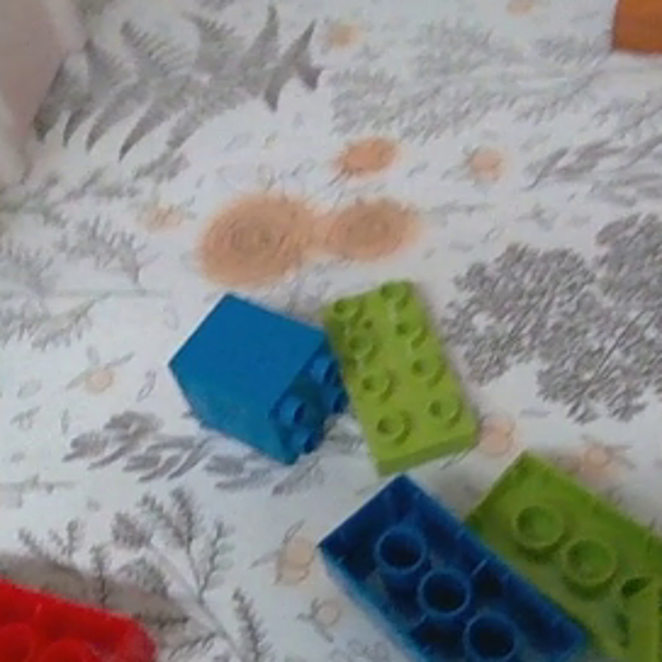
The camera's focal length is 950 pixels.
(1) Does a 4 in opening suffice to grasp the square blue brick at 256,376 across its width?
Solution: Yes
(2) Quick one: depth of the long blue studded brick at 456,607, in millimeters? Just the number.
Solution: 244
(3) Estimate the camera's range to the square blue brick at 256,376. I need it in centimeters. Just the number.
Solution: 27.6
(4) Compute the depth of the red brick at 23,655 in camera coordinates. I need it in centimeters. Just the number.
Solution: 25.6
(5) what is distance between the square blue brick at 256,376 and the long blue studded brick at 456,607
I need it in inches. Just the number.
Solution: 3.3
